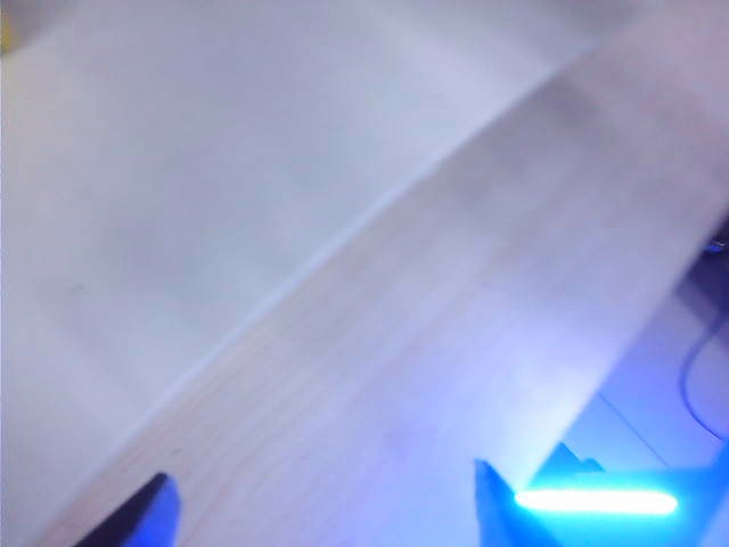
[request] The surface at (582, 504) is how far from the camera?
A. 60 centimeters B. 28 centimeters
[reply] A. 60 centimeters
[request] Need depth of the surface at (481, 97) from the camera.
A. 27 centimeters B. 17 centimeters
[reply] A. 27 centimeters
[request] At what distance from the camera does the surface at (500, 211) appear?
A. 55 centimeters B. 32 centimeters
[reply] B. 32 centimeters
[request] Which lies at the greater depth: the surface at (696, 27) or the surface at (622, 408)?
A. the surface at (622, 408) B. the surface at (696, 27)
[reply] A. the surface at (622, 408)
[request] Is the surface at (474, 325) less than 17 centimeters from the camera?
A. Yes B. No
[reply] B. No
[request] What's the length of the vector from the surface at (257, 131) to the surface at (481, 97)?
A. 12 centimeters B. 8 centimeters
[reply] A. 12 centimeters
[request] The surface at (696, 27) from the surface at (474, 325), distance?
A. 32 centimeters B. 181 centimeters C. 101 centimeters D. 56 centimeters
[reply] A. 32 centimeters
